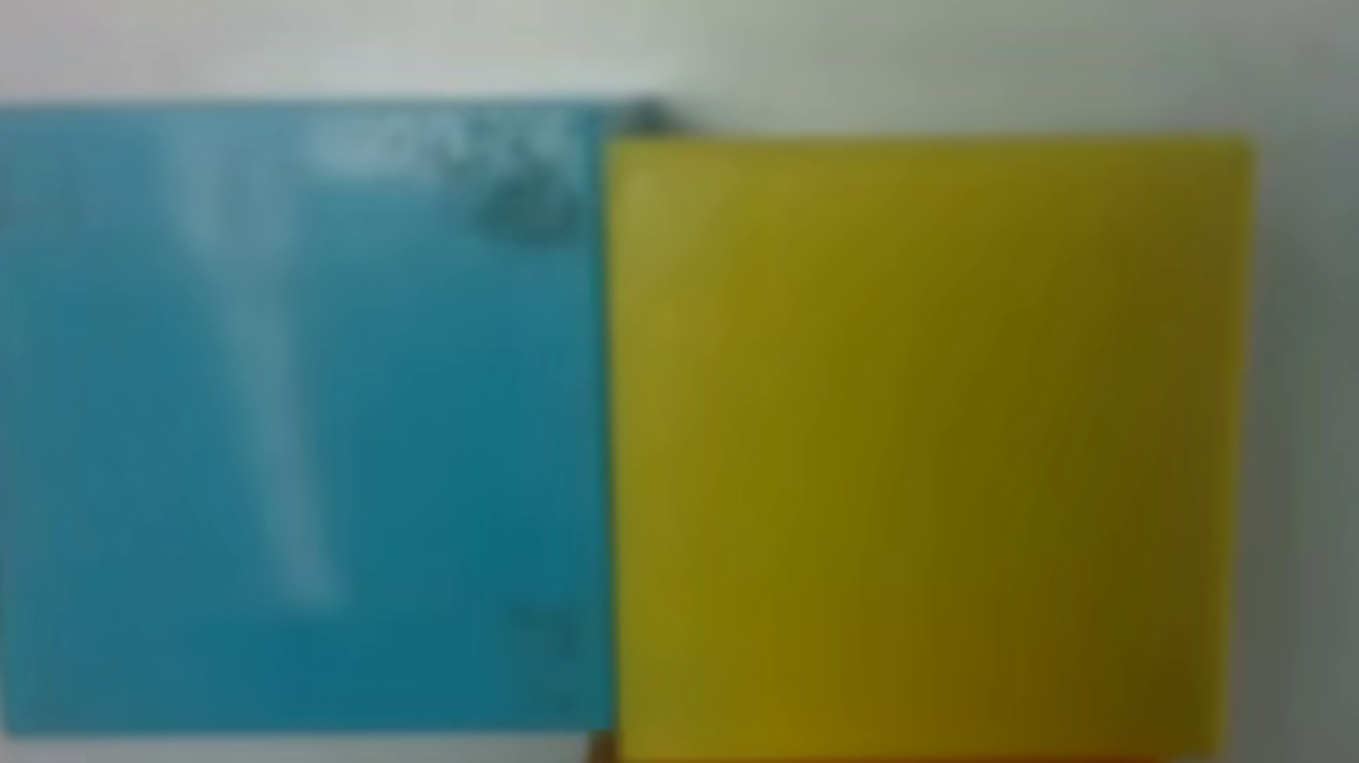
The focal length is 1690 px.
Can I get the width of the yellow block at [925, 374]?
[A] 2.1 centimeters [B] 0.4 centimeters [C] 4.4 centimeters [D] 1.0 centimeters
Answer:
[C]
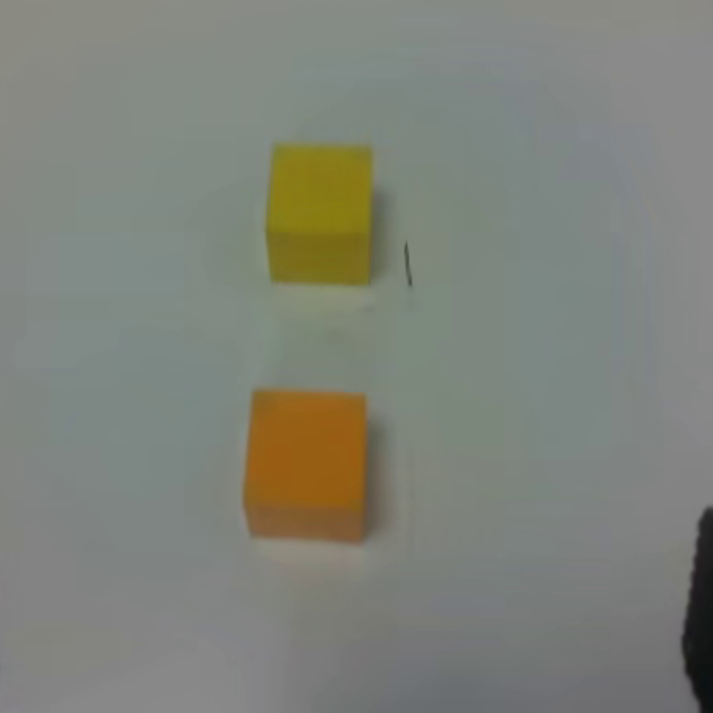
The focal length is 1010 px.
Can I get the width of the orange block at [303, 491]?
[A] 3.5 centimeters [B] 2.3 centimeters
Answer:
[A]
